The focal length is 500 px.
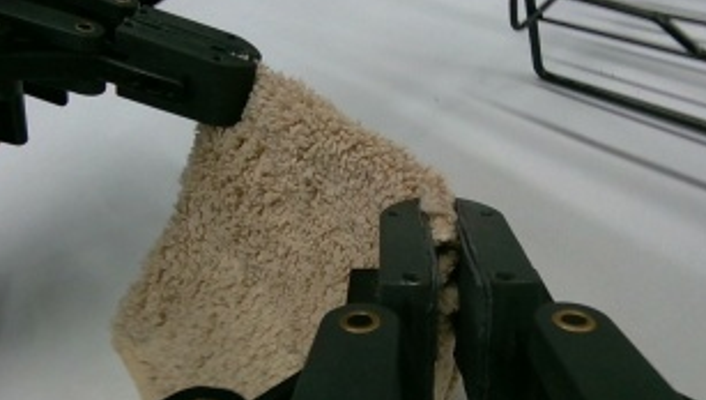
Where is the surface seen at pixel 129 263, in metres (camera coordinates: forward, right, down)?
(0.252, -0.108, 0.031)

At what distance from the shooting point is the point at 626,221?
0.172m

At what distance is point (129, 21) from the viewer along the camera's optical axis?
155 mm

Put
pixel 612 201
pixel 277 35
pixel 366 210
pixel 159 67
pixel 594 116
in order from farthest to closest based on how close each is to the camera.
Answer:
pixel 277 35, pixel 594 116, pixel 612 201, pixel 159 67, pixel 366 210

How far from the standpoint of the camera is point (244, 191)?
0.546 ft

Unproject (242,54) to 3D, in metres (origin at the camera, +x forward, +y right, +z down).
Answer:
(0.162, -0.034, -0.046)

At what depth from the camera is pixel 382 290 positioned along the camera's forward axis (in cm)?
7.6

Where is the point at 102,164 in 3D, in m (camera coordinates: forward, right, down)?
(0.319, -0.153, -0.022)

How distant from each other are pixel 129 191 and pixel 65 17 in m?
0.153

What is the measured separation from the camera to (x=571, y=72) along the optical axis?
0.229 m

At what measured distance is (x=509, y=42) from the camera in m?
0.259

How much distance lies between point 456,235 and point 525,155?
0.127 metres

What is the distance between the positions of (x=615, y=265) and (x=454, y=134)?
0.313ft

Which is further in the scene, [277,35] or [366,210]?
[277,35]

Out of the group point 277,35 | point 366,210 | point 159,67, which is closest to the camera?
point 366,210

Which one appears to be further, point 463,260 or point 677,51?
point 677,51

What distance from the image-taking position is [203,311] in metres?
0.175

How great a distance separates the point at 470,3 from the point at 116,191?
232 millimetres

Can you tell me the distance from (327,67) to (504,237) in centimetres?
23.4

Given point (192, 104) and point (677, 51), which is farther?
point (677, 51)

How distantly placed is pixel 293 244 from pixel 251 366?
4.2cm

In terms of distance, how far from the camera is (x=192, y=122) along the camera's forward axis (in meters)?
0.315

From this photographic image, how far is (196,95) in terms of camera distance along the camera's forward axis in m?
0.160
